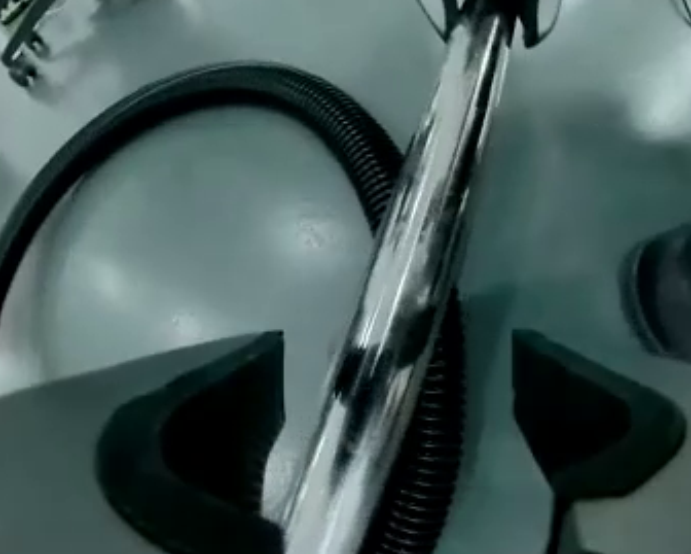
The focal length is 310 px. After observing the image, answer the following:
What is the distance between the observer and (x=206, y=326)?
207 millimetres

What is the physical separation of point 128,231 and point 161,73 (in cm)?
22.0

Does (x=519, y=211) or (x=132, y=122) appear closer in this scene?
(x=519, y=211)

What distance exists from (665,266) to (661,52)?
0.806 ft

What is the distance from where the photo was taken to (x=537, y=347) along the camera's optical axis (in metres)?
0.095

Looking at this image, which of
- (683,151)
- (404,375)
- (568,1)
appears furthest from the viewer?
(568,1)

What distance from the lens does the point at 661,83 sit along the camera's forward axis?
148mm

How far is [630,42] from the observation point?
0.535 ft

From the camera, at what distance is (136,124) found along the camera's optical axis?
27.9cm

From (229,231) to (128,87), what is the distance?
30.7 cm

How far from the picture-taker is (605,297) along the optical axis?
14.3 cm

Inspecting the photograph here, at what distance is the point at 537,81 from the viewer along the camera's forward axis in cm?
18.1

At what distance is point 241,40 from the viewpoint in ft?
0.948

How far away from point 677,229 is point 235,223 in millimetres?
296

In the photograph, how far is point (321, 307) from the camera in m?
0.189

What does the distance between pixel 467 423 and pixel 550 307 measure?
0.075m

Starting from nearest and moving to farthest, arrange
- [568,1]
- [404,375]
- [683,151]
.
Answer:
[404,375], [683,151], [568,1]

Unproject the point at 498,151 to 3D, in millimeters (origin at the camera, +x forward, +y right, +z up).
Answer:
(178, 102, 80)

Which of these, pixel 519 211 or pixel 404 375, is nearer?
pixel 404 375

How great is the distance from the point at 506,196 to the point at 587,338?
9.6cm

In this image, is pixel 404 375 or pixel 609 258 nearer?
pixel 404 375

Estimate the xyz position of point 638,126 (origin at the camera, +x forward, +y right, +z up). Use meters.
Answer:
(0.151, 0.218, 0.098)

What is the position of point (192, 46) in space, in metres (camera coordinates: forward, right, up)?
(0.314, -0.211, 0.276)
